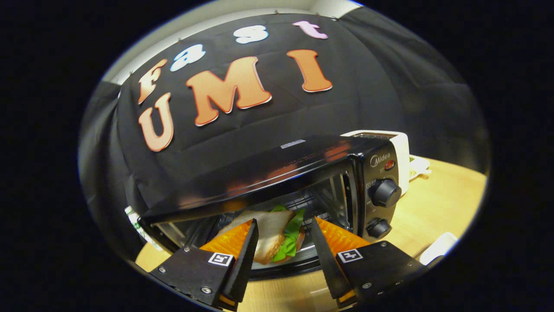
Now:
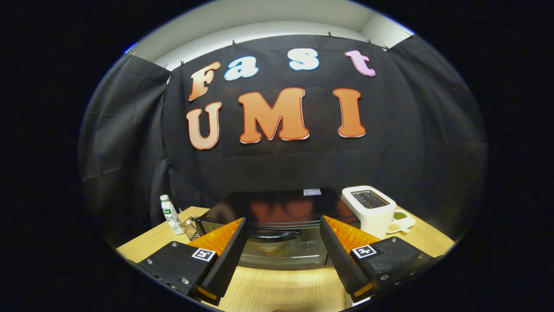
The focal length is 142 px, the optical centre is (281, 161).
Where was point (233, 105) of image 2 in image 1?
[182, 91]
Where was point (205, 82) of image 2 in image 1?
[152, 81]
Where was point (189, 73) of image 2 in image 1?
[137, 78]
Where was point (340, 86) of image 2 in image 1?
[293, 48]
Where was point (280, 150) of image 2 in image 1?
[243, 121]
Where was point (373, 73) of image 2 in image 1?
[325, 36]
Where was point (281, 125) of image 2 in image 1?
[237, 94]
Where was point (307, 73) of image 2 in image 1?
[256, 43]
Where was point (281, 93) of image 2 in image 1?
[231, 65]
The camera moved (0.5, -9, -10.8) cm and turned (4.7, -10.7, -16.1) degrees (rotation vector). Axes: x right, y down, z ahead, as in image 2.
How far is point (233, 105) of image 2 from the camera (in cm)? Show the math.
Match in image 1: (182, 91)
Lens distortion: too large to triangulate
Depth ≈ 64.5 cm
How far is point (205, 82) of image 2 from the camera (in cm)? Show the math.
Match in image 1: (152, 81)
Lens distortion: too large to triangulate
Depth ≈ 65.9 cm
